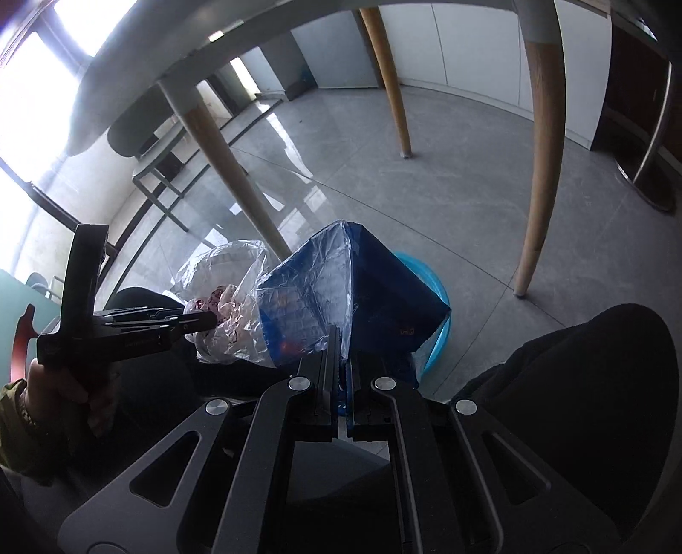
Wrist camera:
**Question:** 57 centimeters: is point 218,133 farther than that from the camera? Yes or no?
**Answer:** no

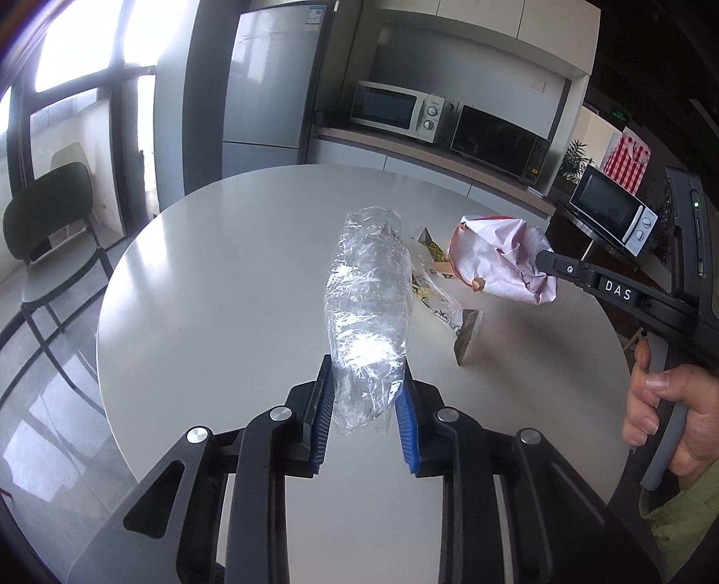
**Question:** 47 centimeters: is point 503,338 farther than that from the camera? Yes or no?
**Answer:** no

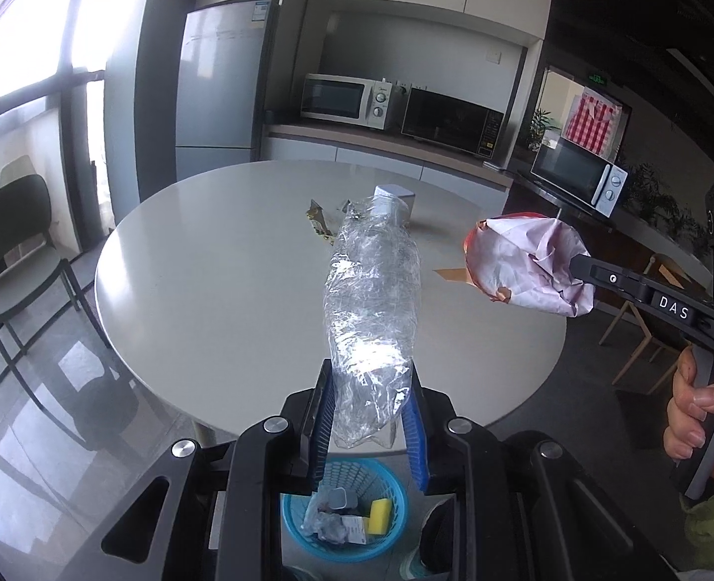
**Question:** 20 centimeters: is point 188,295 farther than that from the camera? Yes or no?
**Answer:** yes

